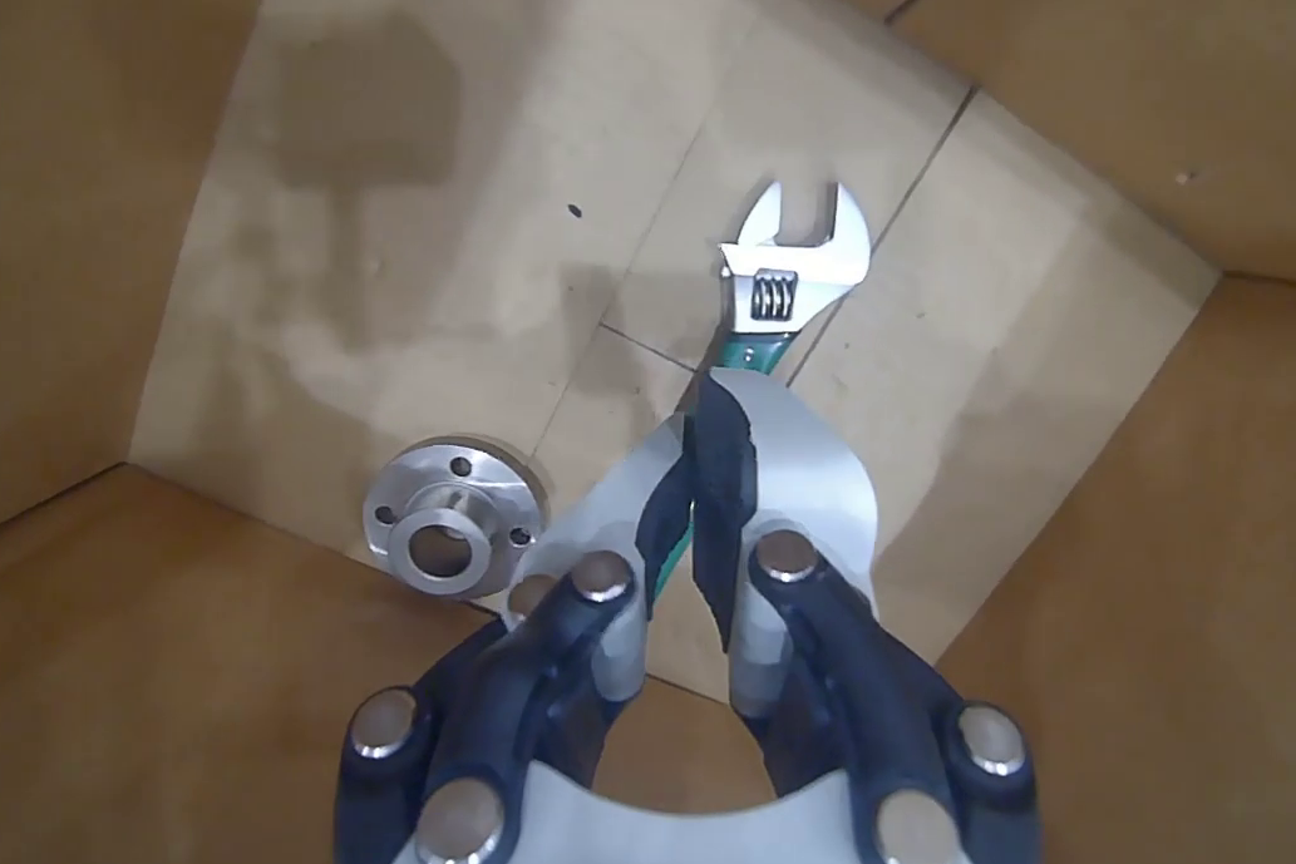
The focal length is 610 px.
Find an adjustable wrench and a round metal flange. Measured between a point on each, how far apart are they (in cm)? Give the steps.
Adjustable wrench: pixel (787, 265), depth ≈ 18.0 cm
Round metal flange: pixel (449, 517), depth ≈ 18.8 cm
Gap in the image plane ≈ 12.9 cm
Depth gap = 18.8 - 18.0 = 0.8 cm
Total distance = sqrt(gap in the image plane^2 + depth gap^2) = sqrt(12.9^2 + 0.8^2) = 12.9 cm
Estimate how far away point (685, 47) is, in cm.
16.5
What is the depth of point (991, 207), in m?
0.185
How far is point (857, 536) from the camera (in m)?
0.097
